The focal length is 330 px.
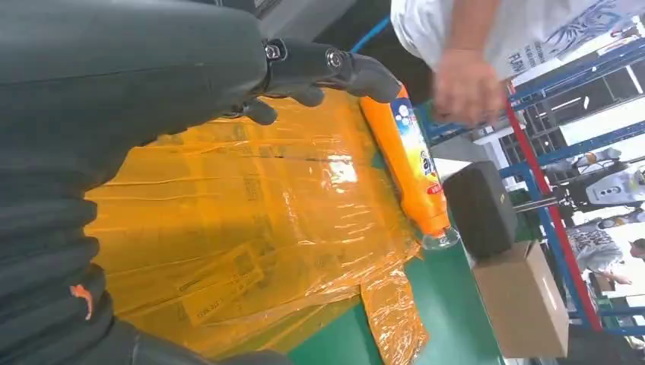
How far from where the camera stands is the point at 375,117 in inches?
22.38

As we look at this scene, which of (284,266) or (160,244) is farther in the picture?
(284,266)

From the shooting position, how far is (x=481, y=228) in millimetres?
790

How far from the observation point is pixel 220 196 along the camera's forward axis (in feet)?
0.950

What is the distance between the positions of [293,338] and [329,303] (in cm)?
6.6

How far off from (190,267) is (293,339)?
0.128 metres

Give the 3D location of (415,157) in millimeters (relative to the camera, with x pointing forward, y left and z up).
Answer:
(549, -150, 47)

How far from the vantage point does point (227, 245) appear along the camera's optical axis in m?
0.278

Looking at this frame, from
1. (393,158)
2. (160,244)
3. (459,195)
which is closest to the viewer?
(160,244)

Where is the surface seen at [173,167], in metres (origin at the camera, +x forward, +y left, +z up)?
(0.260, 0.124, 0.014)

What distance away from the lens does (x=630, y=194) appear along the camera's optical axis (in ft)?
8.947

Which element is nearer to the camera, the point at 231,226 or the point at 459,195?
the point at 231,226

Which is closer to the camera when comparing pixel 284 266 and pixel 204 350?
pixel 204 350

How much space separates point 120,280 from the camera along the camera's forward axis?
0.672 feet

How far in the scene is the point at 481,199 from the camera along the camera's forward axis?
789 millimetres

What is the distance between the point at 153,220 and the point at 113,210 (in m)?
0.027

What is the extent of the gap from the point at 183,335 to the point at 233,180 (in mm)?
136

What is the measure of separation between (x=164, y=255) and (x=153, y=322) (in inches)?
1.74

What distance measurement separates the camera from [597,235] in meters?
3.082

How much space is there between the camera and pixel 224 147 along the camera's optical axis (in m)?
0.311

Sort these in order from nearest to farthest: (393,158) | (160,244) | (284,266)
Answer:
(160,244) < (284,266) < (393,158)

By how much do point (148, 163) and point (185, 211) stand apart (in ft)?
0.151

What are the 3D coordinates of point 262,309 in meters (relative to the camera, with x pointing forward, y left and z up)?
(0.286, 0.057, -0.110)
